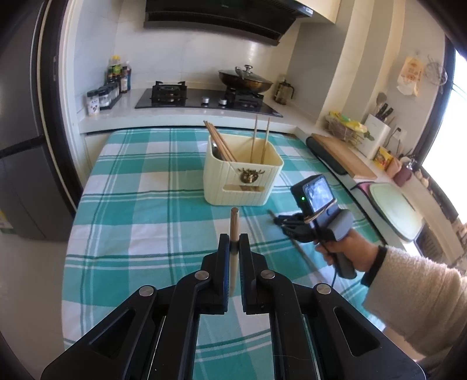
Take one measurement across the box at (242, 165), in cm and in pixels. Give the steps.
Real span ≈ 17.8 cm
Opposite edges: (239, 205), (246, 136)
Span in pixels = √((246 − 239)² + (205 − 136)²) = 69 px
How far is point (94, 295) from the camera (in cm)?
20.5
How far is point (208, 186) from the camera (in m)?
0.397
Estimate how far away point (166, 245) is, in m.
0.320
